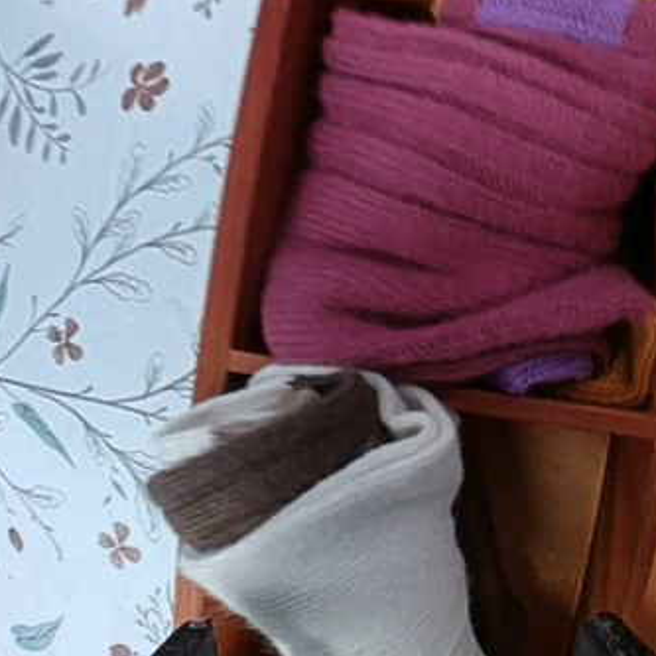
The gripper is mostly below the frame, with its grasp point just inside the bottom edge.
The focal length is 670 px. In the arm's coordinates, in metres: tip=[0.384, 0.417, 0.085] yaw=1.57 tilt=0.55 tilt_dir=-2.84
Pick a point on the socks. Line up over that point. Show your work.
Socks: at (347, 568)
Where the gripper would land: (404, 636)
Gap right in the picture ≈ -0.008 m
Gap up in the picture ≈ 0.013 m
Picture right, in the arm's axes = (cos(yaw), sin(yaw)) = (cos(1.57), sin(1.57)) = (0.001, 1.000)
Picture up, in the arm's axes = (-sin(yaw), cos(yaw)) = (-1.000, 0.001)
Move = gap right × picture right + gap up × picture up = -0.008 × (0.001, 1.000) + 0.013 × (-1.000, 0.001) = (-0.013, -0.008) m
New position = tip + move = (0.384, 0.417) + (-0.013, -0.008) = (0.371, 0.409) m
Length of the move = √((-0.013)² + (-0.008)²) = 0.015 m
Already lined up (within 0.02 m)? 0.015 < 0.02, so yes
